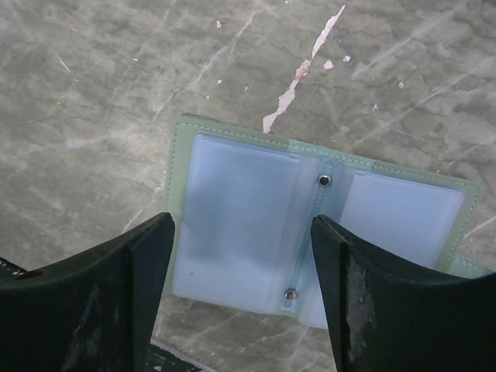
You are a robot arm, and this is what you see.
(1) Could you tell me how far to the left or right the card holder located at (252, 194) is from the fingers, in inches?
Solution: 0.1 inches to the right
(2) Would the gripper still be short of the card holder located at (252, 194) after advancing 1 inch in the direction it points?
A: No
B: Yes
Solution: A
